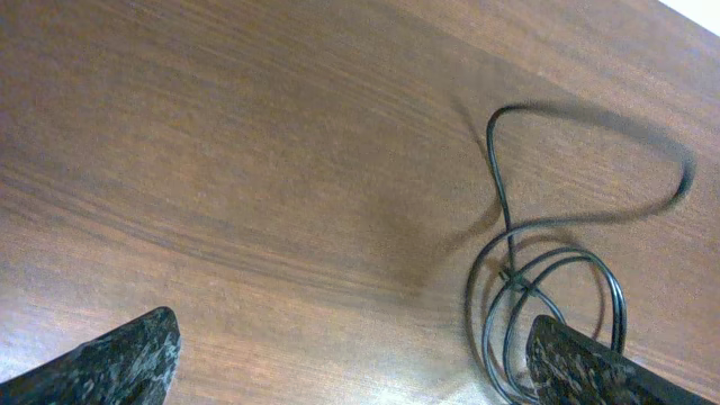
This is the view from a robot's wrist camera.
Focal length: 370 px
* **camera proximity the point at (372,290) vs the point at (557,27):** point at (372,290)
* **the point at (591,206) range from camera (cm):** 39.3
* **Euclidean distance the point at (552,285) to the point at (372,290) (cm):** 19.6
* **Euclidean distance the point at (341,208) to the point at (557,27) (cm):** 30.3
